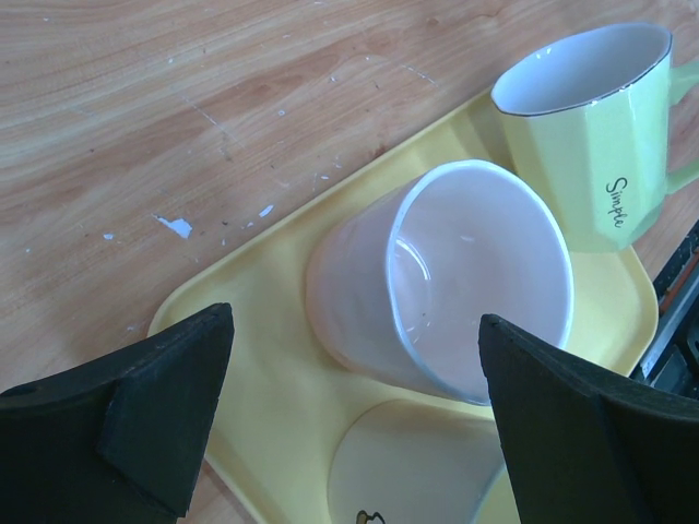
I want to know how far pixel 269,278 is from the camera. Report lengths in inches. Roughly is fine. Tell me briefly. I'd say 8 inches.
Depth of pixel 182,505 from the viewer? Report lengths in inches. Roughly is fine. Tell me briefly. Roughly 4 inches from the viewpoint.
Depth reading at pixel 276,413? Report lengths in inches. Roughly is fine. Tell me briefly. 8 inches.
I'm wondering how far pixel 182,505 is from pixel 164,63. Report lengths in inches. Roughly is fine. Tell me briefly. Somewhere around 7 inches.
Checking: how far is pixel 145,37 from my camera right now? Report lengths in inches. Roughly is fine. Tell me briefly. It's 8 inches away.
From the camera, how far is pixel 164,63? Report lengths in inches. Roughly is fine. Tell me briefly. 8 inches.
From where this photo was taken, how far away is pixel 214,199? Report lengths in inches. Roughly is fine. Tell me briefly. About 8 inches from the camera.
